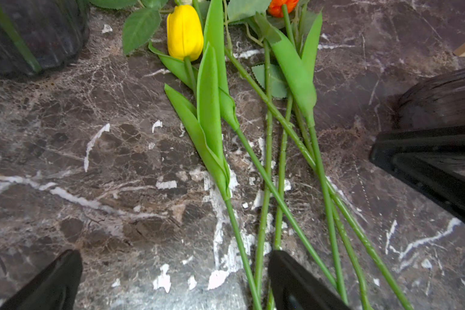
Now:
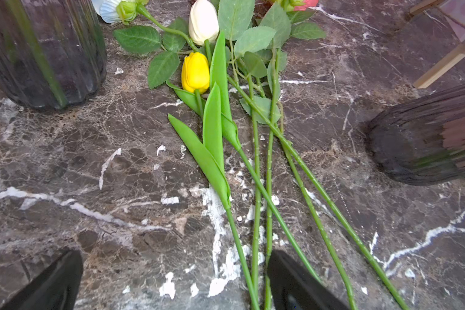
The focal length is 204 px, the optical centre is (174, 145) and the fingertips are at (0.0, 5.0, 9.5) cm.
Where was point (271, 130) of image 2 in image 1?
[287, 105]
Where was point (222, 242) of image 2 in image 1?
[224, 231]
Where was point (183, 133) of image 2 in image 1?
[180, 108]
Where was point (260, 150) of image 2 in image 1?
[272, 127]
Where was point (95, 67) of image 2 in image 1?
[73, 23]
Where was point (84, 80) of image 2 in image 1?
[60, 39]
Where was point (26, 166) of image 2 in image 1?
out of view
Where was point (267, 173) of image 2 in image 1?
[280, 154]
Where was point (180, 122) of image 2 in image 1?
[178, 94]
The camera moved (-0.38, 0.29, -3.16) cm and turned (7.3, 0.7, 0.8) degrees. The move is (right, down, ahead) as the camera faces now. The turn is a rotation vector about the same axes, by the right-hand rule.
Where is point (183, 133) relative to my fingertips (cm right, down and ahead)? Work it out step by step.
Same point in image 1: (180, 108)
Lens distortion: small
Corrected for the turn = (180, 108) rotated by (-7.3, -0.7, -0.8) degrees = (177, 134)
Disparity in x = 177 - 183 = -6 px, too small to triangulate
Depth by eye: about 22.2 cm
Right of the camera = (x - centre x) * depth / focal length = (183 - 174) * 22.2 / 204 = 1.0 cm
Down from the camera = (y - centre y) * depth / focal length = (133 - 145) * 22.2 / 204 = -1.3 cm
From the fingertips = (right, down, depth) - fingertips = (1.0, -1.3, 22.2) - (0.0, 5.0, 9.5) = (1.0, -6.3, 12.7) cm
Would closing now pinch that exact spot? no
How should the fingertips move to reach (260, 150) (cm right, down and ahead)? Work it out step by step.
Same point in image 1: (272, 127)
Lens distortion: small
Corrected for the turn = (272, 127) rotated by (-7.3, -0.7, -0.8) degrees = (269, 152)
Disparity in x = 269 - 260 = 9 px, too small to triangulate
Depth by eye: about 24.7 cm
Right of the camera = (x - centre x) * depth / focal length = (260 - 174) * 24.7 / 204 = 10.4 cm
Down from the camera = (y - centre y) * depth / focal length = (150 - 145) * 24.7 / 204 = 0.6 cm
From the fingertips = (right, down, depth) - fingertips = (10.4, 0.6, 24.7) - (0.0, 5.0, 9.5) = (10.4, -4.4, 15.2) cm
Would closing now pinch that exact spot? no
